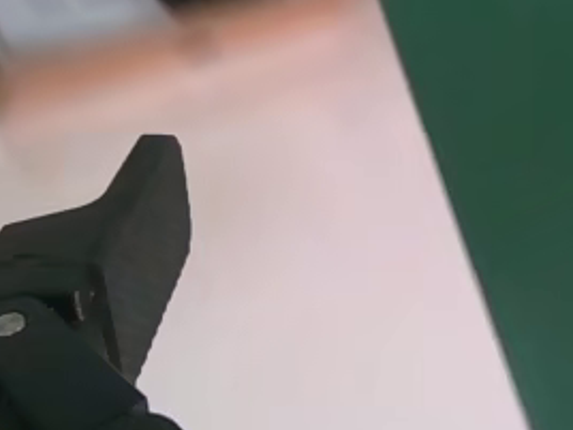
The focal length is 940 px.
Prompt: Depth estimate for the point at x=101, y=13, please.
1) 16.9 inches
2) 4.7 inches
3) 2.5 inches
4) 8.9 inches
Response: 1) 16.9 inches

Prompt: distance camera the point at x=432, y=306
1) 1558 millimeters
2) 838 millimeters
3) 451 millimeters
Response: 3) 451 millimeters

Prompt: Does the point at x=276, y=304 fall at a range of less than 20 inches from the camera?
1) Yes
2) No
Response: 1) Yes

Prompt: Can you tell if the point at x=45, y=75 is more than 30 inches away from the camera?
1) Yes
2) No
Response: 2) No

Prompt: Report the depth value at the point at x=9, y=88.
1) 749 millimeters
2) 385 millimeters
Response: 2) 385 millimeters

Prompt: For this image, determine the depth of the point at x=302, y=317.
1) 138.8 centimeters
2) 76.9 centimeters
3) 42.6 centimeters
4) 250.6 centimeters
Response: 3) 42.6 centimeters

